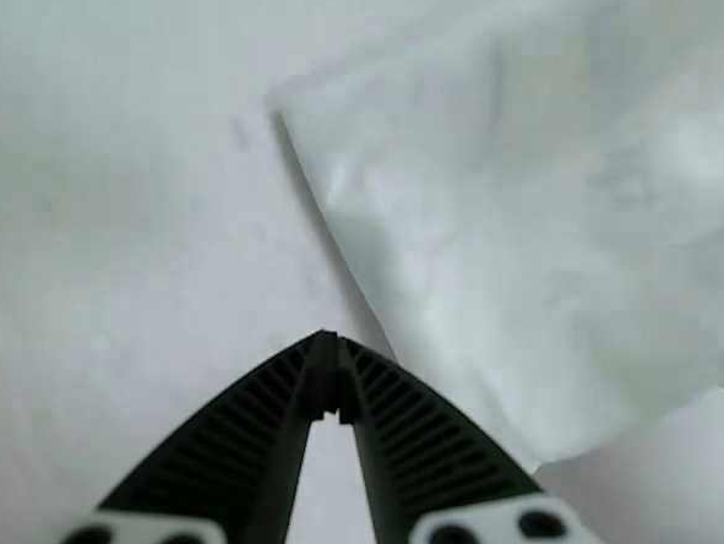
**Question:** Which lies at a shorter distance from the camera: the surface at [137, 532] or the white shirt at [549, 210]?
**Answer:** The surface at [137, 532].

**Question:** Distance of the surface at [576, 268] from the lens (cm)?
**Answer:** 21.2 centimetres.

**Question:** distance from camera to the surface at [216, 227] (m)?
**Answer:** 0.210 metres.

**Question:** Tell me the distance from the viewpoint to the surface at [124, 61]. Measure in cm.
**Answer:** 19.5 centimetres.

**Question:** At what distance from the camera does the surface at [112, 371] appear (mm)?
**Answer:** 224 millimetres.

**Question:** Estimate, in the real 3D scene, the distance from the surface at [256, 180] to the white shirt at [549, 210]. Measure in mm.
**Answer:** 110 millimetres.

